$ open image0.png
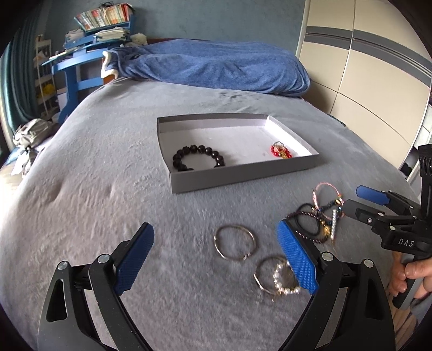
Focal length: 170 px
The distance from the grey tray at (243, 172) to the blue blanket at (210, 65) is 0.903 meters.
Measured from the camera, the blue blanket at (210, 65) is 0.831 meters away.
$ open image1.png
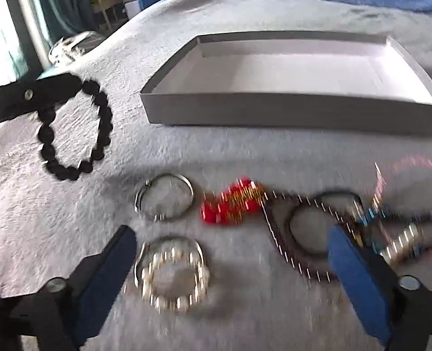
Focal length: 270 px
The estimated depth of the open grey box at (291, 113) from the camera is 0.221 meters.
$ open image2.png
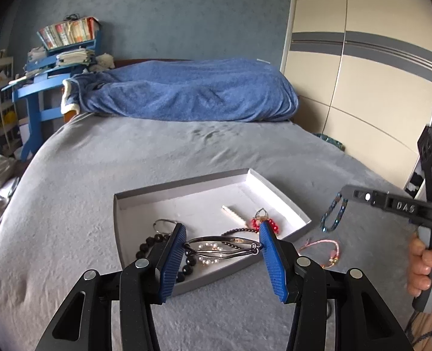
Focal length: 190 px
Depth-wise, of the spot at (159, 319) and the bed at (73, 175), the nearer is the spot at (159, 319).
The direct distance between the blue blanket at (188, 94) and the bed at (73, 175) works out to 0.718 meters.
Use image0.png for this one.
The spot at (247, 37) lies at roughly 1.316 meters from the camera.
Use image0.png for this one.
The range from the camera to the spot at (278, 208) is 0.220 meters.
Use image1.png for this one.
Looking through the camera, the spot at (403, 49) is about 0.260 meters away.
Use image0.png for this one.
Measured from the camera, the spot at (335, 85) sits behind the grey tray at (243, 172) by 0.879 meters.
